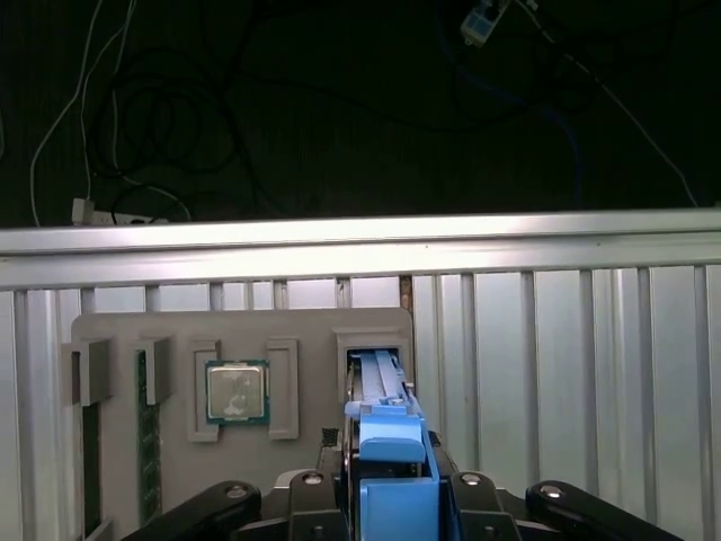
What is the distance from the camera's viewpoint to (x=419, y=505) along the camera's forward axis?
0.112 m

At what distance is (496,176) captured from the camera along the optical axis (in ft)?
3.716

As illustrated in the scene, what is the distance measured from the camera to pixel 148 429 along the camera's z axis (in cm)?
25.3

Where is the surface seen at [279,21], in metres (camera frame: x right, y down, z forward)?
(-0.201, -0.636, 1.103)

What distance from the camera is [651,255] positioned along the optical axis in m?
0.295

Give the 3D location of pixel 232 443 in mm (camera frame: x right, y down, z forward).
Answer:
(-78, 102, 271)

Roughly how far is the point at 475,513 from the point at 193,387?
0.210 m

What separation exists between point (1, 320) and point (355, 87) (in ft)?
3.290

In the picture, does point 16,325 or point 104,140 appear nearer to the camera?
point 16,325

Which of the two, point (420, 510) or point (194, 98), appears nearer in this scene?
point (420, 510)

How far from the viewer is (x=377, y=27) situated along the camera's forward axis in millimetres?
1114

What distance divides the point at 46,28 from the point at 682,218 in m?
1.391

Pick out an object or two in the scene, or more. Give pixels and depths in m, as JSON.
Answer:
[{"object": "disk", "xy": [380, 381], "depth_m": 0.190}, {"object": "processor chip", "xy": [237, 392], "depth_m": 0.260}, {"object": "grey holder tray", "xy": [113, 327], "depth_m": 0.269}]

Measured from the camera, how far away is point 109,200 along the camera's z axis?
1099mm

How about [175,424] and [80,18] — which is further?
[80,18]

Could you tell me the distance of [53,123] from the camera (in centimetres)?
109.3

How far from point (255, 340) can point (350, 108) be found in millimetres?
962

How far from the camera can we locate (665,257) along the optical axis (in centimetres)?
29.5
